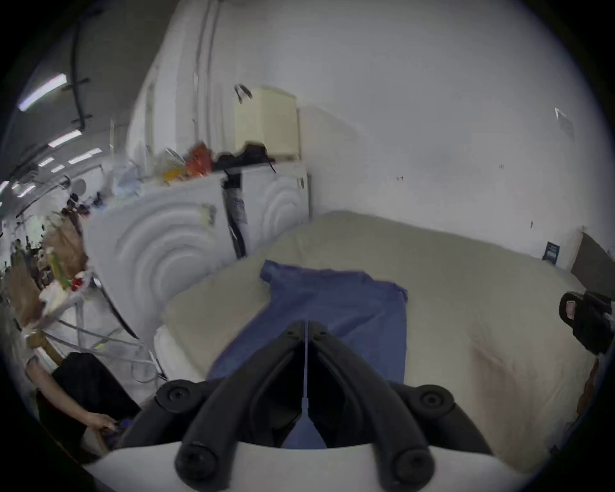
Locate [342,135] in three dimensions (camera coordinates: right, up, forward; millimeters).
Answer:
(222, 728, 1029)

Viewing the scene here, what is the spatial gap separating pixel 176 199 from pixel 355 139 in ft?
3.405

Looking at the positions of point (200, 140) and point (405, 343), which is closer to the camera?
point (405, 343)

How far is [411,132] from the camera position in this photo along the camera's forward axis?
0.800 meters

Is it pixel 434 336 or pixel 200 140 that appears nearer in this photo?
pixel 434 336

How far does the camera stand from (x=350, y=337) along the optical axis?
0.344 m

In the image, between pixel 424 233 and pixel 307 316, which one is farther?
pixel 424 233

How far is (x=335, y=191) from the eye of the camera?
4.017 feet

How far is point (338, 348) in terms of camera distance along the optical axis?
3.07 inches

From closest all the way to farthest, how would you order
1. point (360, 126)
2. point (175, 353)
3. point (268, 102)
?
point (175, 353) → point (268, 102) → point (360, 126)

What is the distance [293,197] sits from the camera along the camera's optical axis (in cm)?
105.8

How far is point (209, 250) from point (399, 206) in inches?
41.76

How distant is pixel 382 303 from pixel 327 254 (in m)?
0.303

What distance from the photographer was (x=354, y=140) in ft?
3.289

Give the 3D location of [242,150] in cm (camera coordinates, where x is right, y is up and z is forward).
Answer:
(-32.7, 48.2, 79.3)

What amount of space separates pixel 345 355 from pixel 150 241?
0.635m

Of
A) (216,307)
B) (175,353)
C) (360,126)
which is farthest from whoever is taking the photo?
(360,126)

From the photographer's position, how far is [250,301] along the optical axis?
46.2 cm

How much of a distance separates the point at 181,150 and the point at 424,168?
171.7 cm

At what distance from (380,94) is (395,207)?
725 mm

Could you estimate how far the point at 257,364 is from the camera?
6.6 cm

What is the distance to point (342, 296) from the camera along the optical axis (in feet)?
1.529

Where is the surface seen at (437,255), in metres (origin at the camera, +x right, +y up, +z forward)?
(0.537, -0.037, 0.633)
